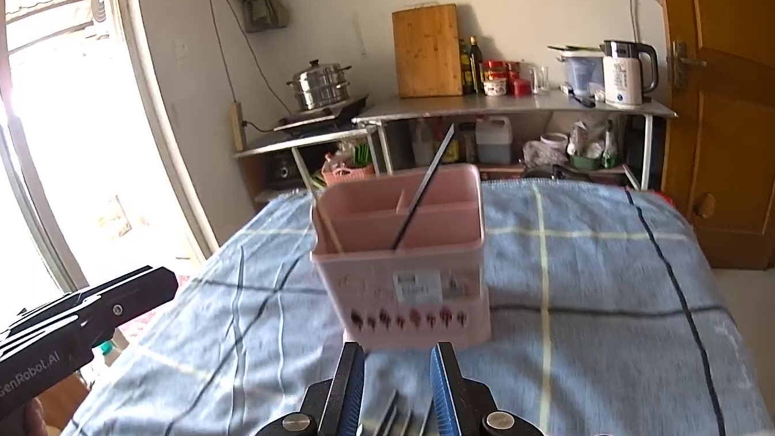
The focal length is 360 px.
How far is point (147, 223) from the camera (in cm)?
306.3
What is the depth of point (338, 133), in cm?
130.5
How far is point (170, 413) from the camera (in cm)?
30.6
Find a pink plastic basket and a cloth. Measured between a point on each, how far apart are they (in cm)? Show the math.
Pink plastic basket: pixel (420, 295), depth ≈ 30.1 cm
Cloth: pixel (616, 334), depth ≈ 28.5 cm
Offset in the image plane ≈ 19.2 cm
Depth offset = 30.1 − 28.5 = 1.6 cm
Straight-line distance = √(offset in the image plane² + depth offset²) = √(19.2² + 1.6²) = 19.3 cm
